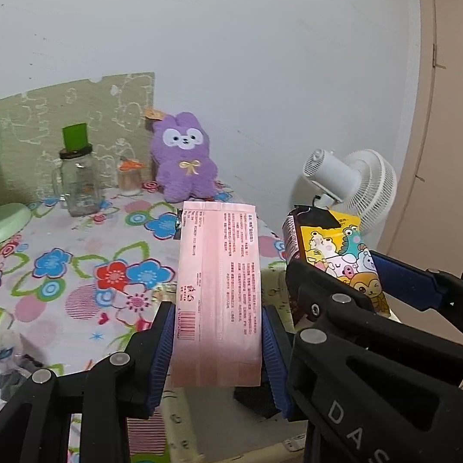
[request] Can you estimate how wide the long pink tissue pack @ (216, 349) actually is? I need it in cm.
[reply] 3.7 cm
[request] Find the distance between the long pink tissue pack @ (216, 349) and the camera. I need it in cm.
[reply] 10.7 cm
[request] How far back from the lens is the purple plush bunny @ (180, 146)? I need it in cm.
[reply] 54.7 cm
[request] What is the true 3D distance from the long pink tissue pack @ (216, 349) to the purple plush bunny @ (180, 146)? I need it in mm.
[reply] 512 mm
